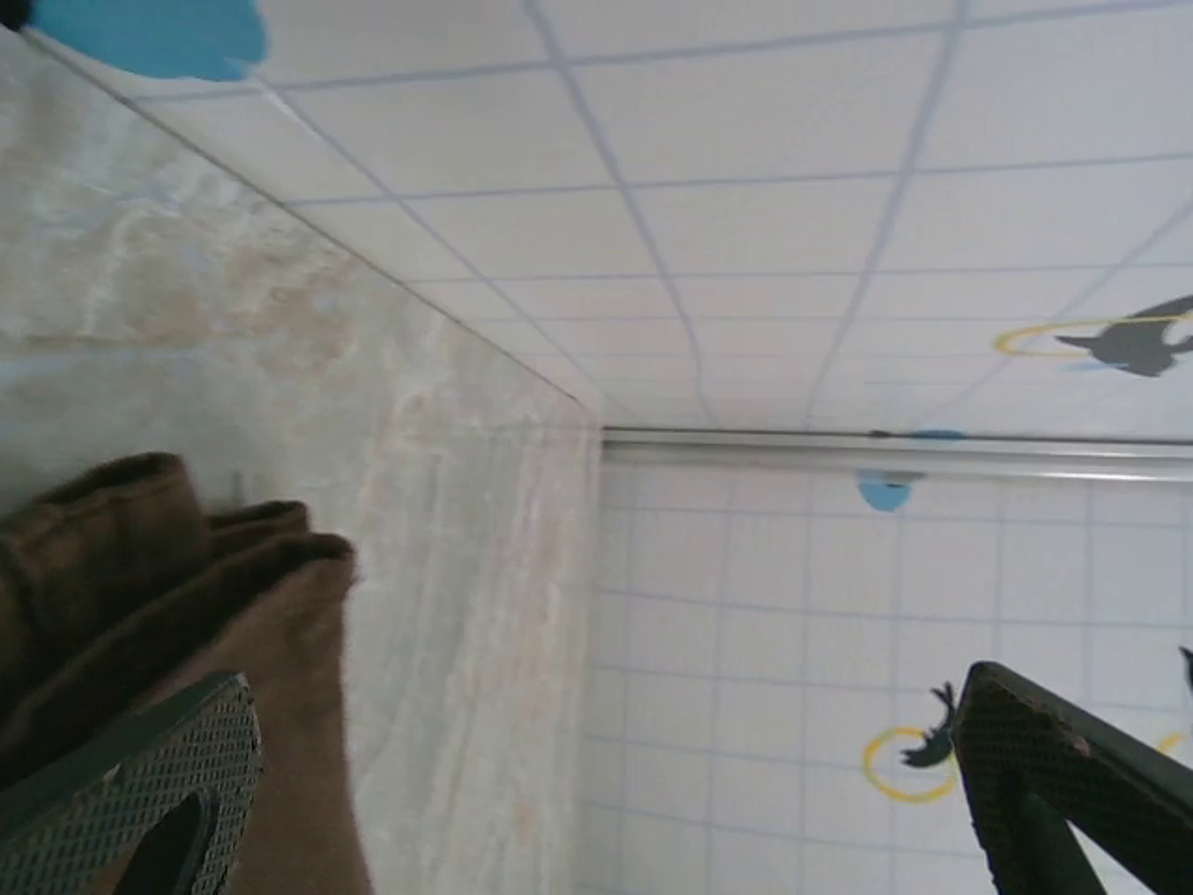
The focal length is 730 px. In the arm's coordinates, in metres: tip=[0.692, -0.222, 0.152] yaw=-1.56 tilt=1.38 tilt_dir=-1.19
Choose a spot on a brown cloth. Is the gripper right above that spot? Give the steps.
Brown cloth: pixel (258, 614)
Spot straight below the gripper: left of the picture
Error right in the picture ≈ 0.059 m
Error up in the picture ≈ -0.013 m
Picture right, in the arm's axes = (cos(yaw), sin(yaw)) = (cos(-1.56), sin(-1.56)) = (0.011, -1.000)
Picture up, in the arm's axes = (-sin(yaw), cos(yaw)) = (1.000, 0.011)
Move = error right * picture right + error up * picture up = 0.059 * (0.011, -1.000) + (-0.013) * (1.000, 0.011) = (-0.012, -0.059) m
New position = tip + move = (0.692, -0.222) + (-0.012, -0.059) = (0.680, -0.281) m
Length of the move = sqrt((-0.012)^2 + (-0.059)^2) = 0.060 m
Lined up (within 0.02 m)? 0.060 >= 0.02, so no
